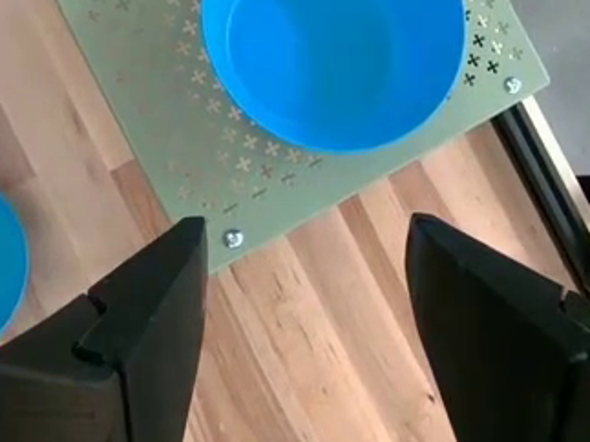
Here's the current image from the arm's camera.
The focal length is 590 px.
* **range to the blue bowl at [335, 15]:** 303 millimeters.
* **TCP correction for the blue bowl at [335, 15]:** Right: 30 millimeters and up: 8 millimeters.
